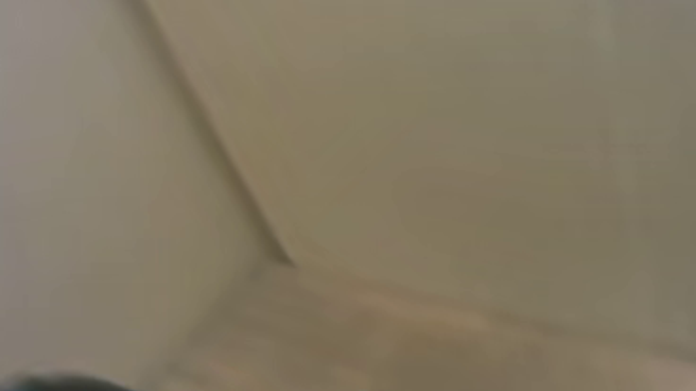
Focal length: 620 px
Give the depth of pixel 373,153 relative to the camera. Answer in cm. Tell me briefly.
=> The distance from the camera to pixel 373,153 is 83.3 centimeters.
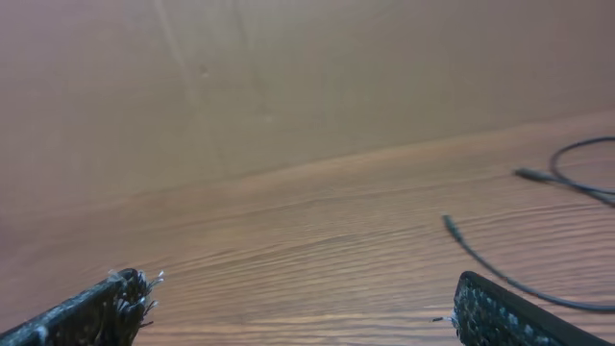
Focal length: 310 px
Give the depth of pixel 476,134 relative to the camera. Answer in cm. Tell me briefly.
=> The distance from the camera to pixel 476,134 is 57.2 centimeters.
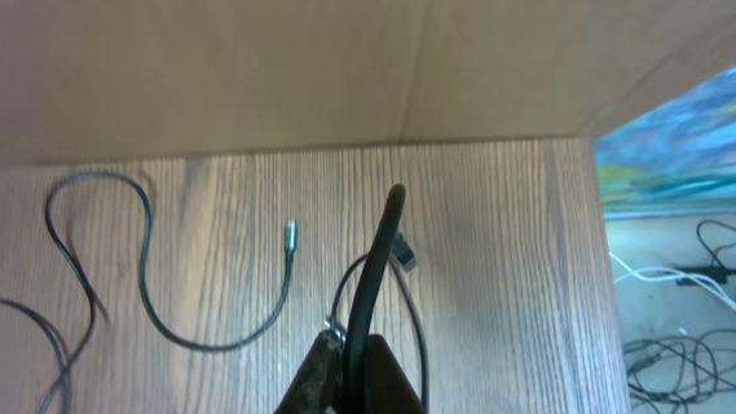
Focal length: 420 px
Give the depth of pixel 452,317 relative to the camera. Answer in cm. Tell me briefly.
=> The distance from the camera to pixel 452,317 is 40.2 centimeters.
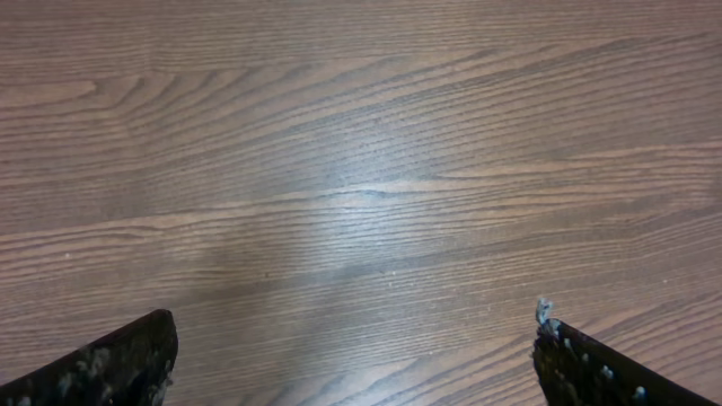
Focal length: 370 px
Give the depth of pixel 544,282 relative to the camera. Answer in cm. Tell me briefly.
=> The distance from the camera to pixel 544,282 is 35.5 centimeters.
